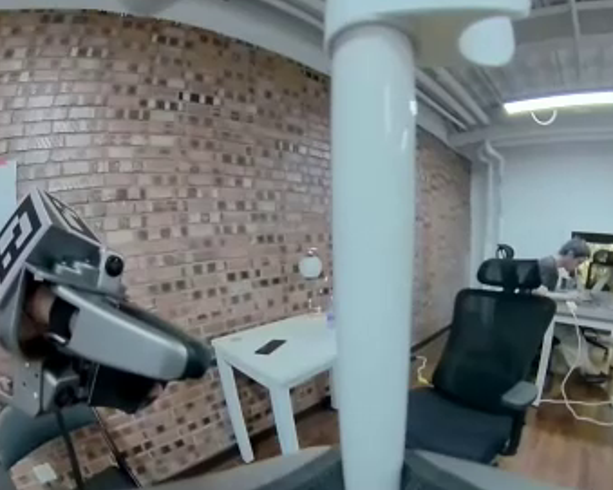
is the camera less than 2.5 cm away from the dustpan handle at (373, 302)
No.

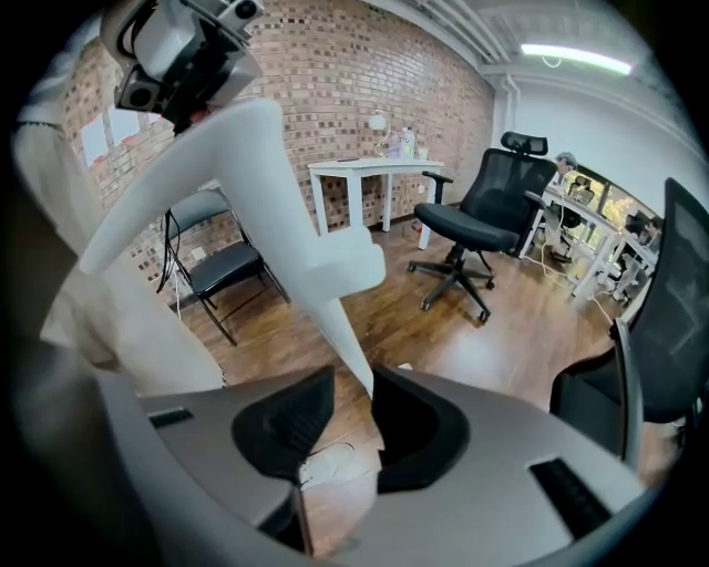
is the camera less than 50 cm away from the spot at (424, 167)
No.

